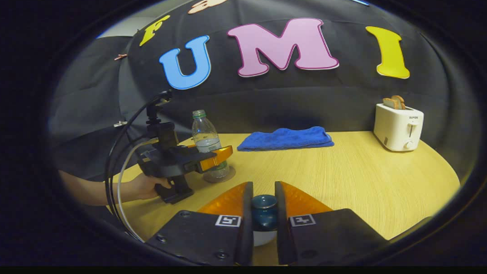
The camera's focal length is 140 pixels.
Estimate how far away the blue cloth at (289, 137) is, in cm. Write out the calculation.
True span ≈ 34.1 cm
Endpoints: (243, 141), (329, 135)
Apparent span = √((329 - 243)² + (141 - 135)²) = 86 px
Distance = focal length × true span / apparent span = 140 × 34.1 / 86 = 55.5 cm
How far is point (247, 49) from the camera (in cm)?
47.3
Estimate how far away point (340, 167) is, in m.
0.345
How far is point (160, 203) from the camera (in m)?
0.275
